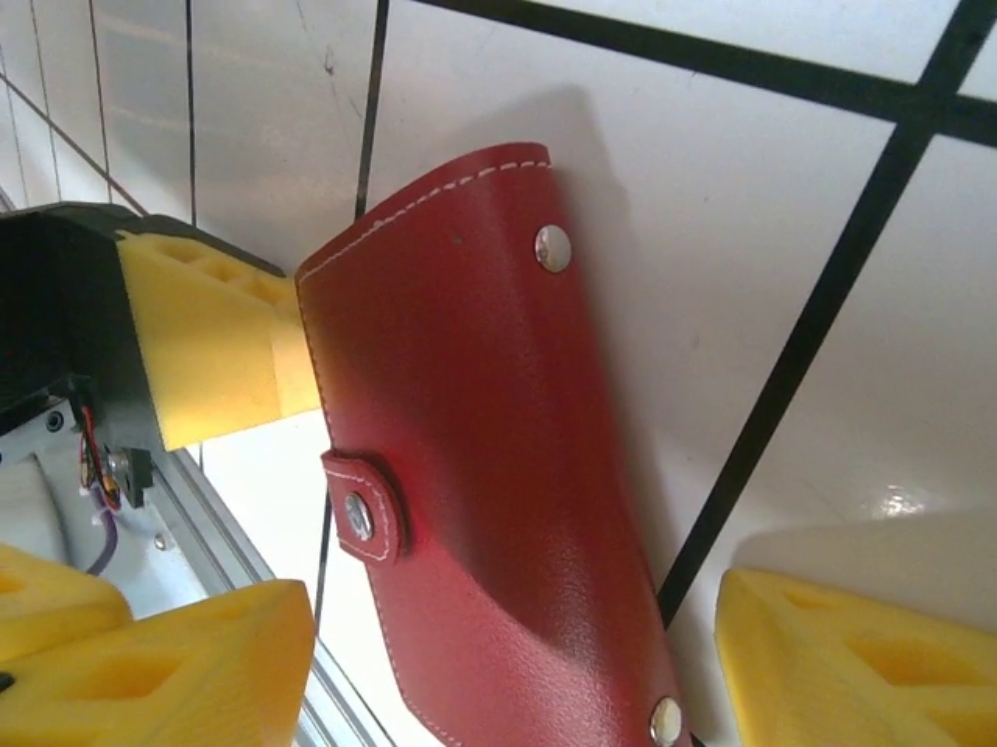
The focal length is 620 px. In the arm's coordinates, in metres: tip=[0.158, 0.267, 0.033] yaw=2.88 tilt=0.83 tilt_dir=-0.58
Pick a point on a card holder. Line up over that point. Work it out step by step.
Card holder: pixel (483, 481)
Spot straight below the gripper: (524, 599)
Gap right in the image: about -0.009 m
Gap up in the image: about 0.017 m
Image right, in the arm's axes = (cos(yaw), sin(yaw)) = (cos(2.88), sin(2.88)) = (-0.966, 0.259)
Image up, in the arm's axes = (-sin(yaw), cos(yaw)) = (-0.259, -0.966)
Move = gap right * image right + gap up * image up = -0.009 * (-0.966, 0.259) + 0.017 * (-0.259, -0.966) = (0.004, -0.019) m
Target = tip + move = (0.158, 0.267) + (0.004, -0.019) = (0.162, 0.248) m
Length of the move = sqrt(0.004^2 + (-0.019)^2) = 0.019 m
Already lined up (within 0.02 m)? 0.019 < 0.02, so yes
